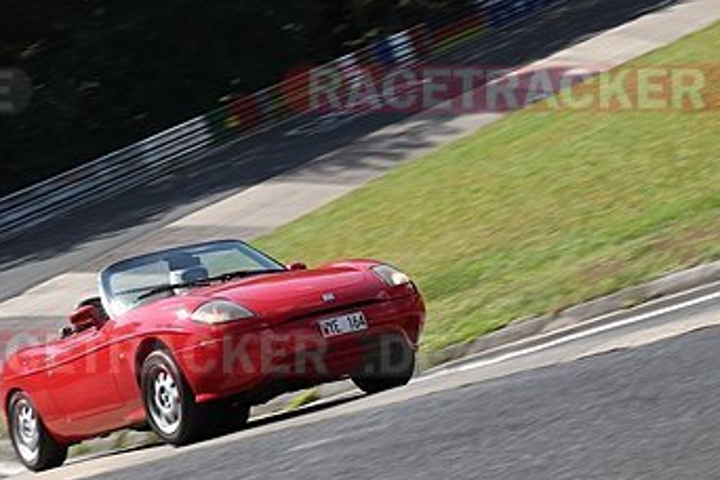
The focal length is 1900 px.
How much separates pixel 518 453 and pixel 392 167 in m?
23.0

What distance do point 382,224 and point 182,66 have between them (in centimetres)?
2505

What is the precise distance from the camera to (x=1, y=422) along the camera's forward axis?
19.0 meters

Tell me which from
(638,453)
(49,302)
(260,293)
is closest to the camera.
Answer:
(638,453)

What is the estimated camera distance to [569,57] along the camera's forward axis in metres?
36.8

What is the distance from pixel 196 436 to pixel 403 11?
4478cm

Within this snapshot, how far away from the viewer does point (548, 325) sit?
1506 cm

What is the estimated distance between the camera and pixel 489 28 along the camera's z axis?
45.9 m

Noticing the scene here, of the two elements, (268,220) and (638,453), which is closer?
(638,453)

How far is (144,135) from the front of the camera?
47.4 metres

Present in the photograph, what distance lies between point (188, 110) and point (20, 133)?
466 centimetres

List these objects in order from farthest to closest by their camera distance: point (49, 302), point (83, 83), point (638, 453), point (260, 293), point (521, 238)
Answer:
point (83, 83), point (49, 302), point (521, 238), point (260, 293), point (638, 453)

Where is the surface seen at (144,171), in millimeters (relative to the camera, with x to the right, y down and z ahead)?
(-4452, -1407, 39201)

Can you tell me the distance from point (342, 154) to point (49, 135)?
43.7 ft

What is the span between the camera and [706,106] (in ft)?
79.9

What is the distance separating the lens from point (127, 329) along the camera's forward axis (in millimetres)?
13353

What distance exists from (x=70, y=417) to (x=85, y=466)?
70cm

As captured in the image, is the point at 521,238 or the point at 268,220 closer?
the point at 521,238

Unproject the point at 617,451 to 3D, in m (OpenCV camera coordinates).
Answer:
(1.19, 0.98, 9.09)

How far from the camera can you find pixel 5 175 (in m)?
45.3

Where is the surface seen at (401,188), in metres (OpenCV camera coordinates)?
(0.60, -0.76, 28.16)

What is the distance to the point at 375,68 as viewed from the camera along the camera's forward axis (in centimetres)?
4395
